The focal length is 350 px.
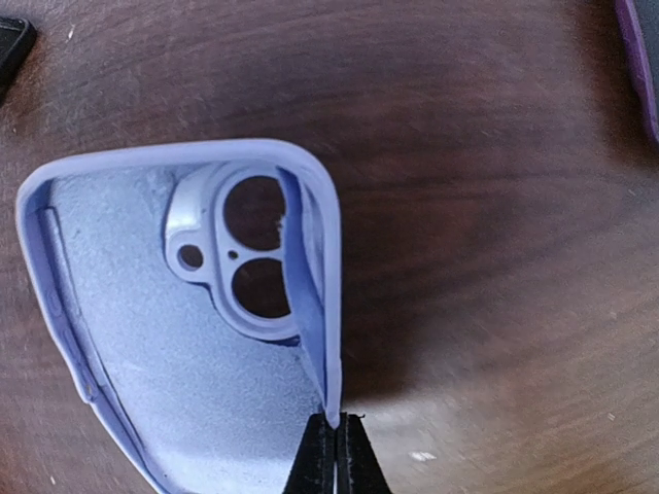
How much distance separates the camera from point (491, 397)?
0.123 m

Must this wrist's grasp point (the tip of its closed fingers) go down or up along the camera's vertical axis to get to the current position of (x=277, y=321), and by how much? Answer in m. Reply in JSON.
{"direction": "up", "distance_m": 0.029}

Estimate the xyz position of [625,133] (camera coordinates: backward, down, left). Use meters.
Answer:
(-0.118, -0.052, -0.136)

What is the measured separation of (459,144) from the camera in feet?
0.400

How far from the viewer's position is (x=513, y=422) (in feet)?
0.401

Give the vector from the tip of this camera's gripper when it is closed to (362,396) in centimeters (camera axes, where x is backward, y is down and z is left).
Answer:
(-3.3, 0.4, -0.9)

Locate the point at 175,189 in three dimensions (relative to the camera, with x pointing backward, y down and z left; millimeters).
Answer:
(-110, -19, 54)

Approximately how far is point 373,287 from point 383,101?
2.73 inches

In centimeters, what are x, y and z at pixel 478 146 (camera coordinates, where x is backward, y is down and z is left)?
(-12.2, -3.7, -5.5)

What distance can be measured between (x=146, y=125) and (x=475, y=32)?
5.68 inches

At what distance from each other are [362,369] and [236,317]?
0.165ft

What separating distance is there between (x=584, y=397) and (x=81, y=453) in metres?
0.257

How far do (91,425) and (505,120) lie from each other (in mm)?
238

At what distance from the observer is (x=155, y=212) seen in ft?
0.363

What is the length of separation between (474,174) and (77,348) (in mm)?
178

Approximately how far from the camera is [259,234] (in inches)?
4.53

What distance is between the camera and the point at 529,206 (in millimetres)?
121

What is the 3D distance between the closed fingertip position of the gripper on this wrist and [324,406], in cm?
2.0

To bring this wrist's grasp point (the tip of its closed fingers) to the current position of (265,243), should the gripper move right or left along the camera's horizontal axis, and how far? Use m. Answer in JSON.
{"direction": "left", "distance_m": 0.025}

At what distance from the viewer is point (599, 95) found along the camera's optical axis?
0.118m

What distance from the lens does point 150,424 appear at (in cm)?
11.6

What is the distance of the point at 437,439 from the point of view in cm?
12.4
